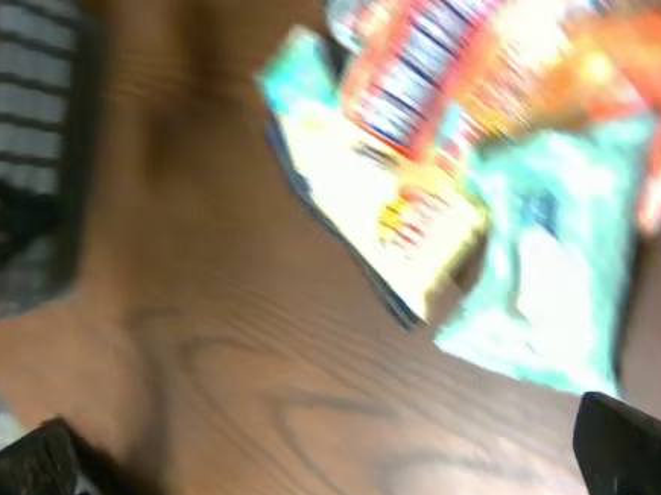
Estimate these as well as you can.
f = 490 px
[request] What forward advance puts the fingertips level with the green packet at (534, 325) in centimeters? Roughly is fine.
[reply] 12
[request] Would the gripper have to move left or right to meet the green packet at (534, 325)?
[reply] right
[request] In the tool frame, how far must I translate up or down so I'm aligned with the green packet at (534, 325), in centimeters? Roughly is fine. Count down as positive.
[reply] 4
